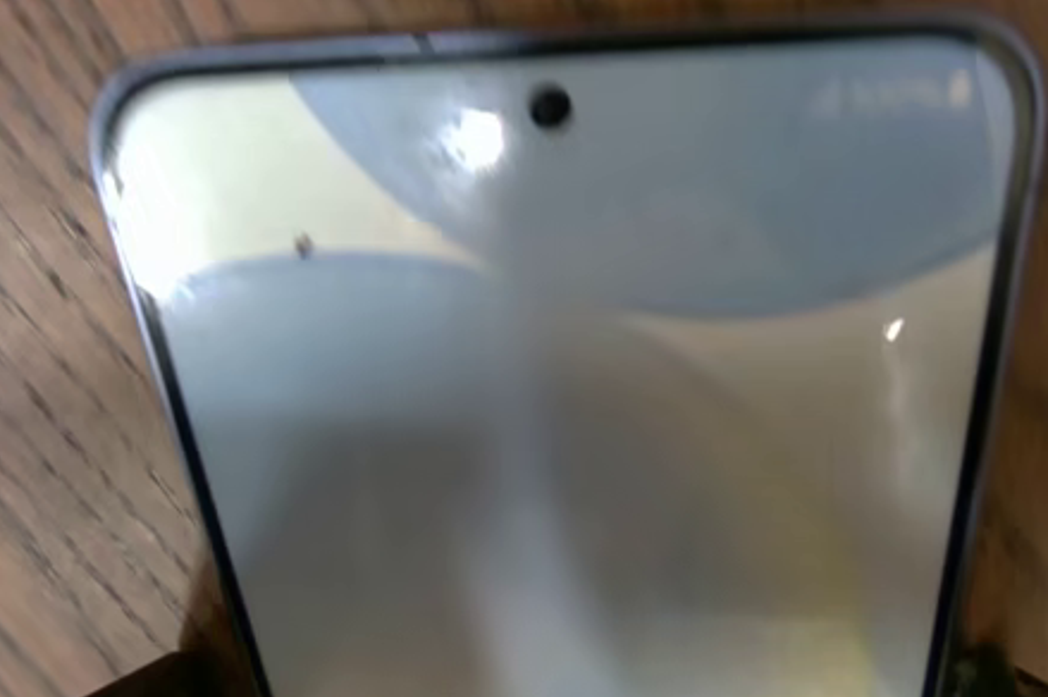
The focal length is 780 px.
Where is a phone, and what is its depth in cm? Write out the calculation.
Position in the image: (574, 423)
Edges: (187, 461), (986, 430)
Apparent size = √((986 − 187)² + (461 − 430)²) = 800 px
Actual size ≈ 7.5 cm
Depth = focal length × actual size / apparent size = 780 × 7.5 / 800 = 7.3 cm
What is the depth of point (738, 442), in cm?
7.1
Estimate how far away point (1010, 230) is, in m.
0.063
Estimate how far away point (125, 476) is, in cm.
8.4
